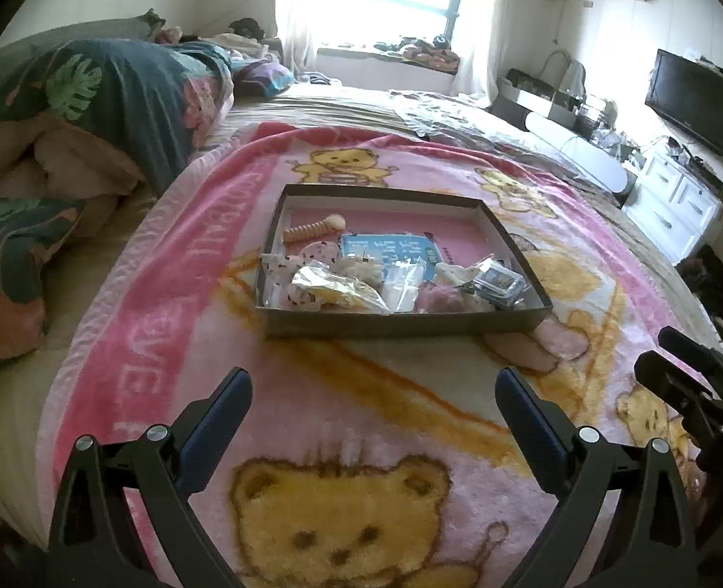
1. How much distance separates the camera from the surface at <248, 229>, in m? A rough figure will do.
That's 0.37 m.
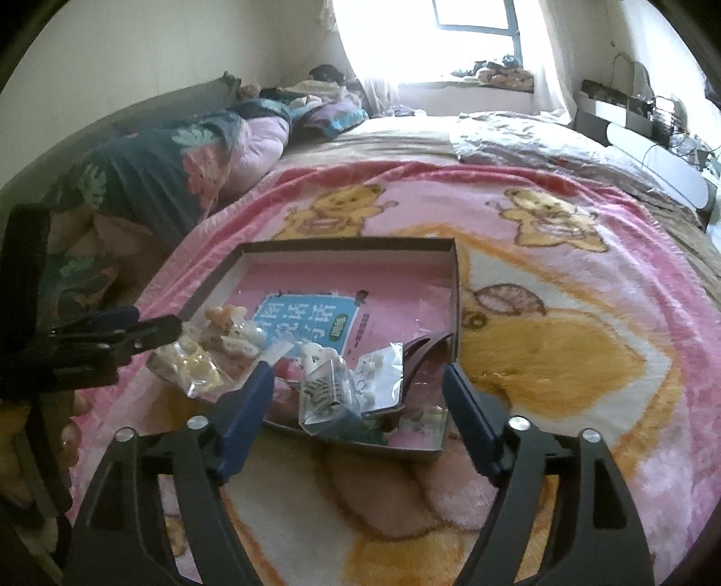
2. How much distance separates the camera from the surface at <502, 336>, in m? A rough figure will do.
That's 0.23 m.
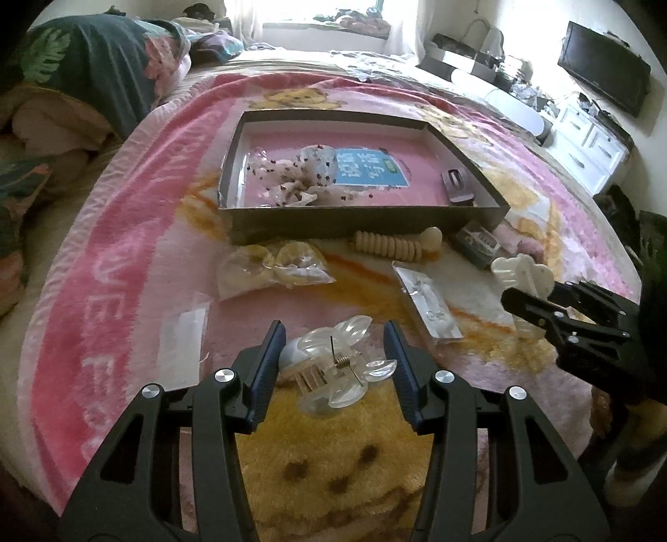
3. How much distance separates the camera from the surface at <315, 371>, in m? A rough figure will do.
That's 0.10 m.
